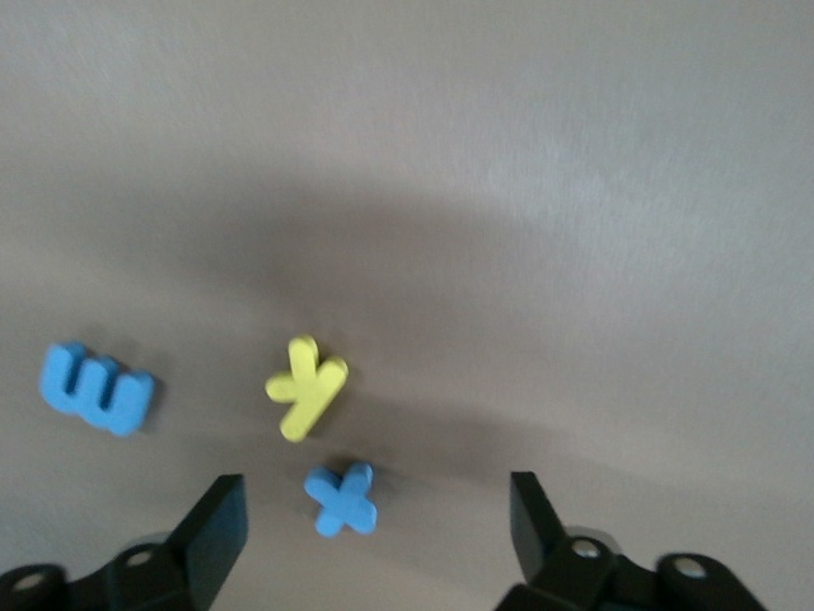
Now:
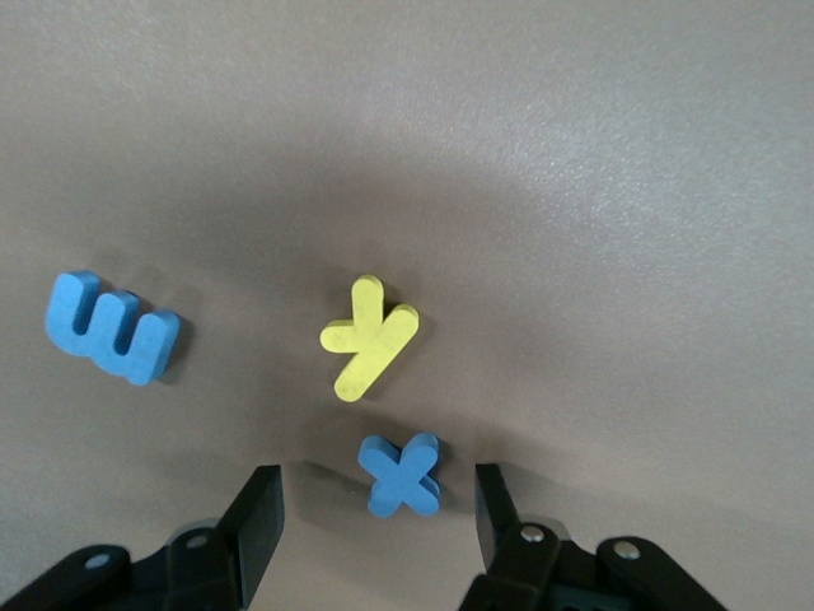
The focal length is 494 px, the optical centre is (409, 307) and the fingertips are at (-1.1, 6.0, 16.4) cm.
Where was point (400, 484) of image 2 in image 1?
[341, 508]
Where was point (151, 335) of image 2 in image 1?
[130, 394]
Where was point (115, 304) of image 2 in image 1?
[97, 370]
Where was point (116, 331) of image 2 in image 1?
[99, 391]
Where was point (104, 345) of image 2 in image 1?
[91, 403]
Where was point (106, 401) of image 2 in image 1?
[94, 450]
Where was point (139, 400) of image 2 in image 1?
[122, 448]
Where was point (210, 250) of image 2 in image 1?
[175, 320]
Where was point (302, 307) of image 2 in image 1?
[253, 363]
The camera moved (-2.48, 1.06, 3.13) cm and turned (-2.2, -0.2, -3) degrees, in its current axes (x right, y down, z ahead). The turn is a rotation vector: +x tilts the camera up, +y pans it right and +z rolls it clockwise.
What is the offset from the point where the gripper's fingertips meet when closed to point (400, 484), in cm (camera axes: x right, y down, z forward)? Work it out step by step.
Same point in image 1: (341, 508)
Lens distortion: small
With the camera's turn undone = (341, 508) rotated by (2.2, 0.2, 3) degrees = (334, 482)
Shift in x = 334 − 400 = -66 px
Pixels from centre = 334 − 409 = -75 px
Depth = (focal length × move right − pixels from centre × move ahead) ÷ shift = (494 × (-2.48) − (-75) × 3.13) ÷ (-66) = (-1225.12 − (-234.75)) ÷ (-66) = -990.37 ÷ (-66) = 15.0 cm
Right of the camera = (x − centre x) × depth ÷ focal length = (400 − 409) × 15.0 ÷ 494 = -0.3 cm
Down from the camera = (y − centre y) × depth ÷ focal length = (484 − 307) × 15.0 ÷ 494 = 5.4 cm
From the fingertips = (right, down, depth) − fingertips = (-0.3, 5.4, 15.0) − (-1.1, 6.0, 16.4) = (0.8, -0.6, -1.4) cm
Between the fingers? yes
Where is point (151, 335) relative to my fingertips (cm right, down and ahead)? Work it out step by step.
Same point in image 1: (130, 394)
Lens distortion: small
With the camera's turn undone = (130, 394) rotated by (2.2, 0.2, 3) degrees = (130, 360)
Shift in y = 360 − 335 = 25 px
Pixels from centre = 360 − 307 = 53 px
Depth = (focal length × move down − pixels from centre × move ahead) ÷ shift = (494 × 1.06 − 53 × 3.13) ÷ 25 = (523.64 − 165.89) ÷ 25 = 357.75 ÷ 25 = 14.3 cm
Right of the camera = (x − centre x) × depth ÷ focal length = (151 − 409) × 14.3 ÷ 494 = -7.5 cm
Down from the camera = (y − centre y) × depth ÷ focal length = (335 − 307) × 14.3 ÷ 494 = 0.8 cm
From the fingertips = (right, down, depth) − fingertips = (-7.5, 0.8, 14.3) − (-1.1, 6.0, 16.4) = (-6.4, -5.2, -2.1) cm
Between the fingers? no
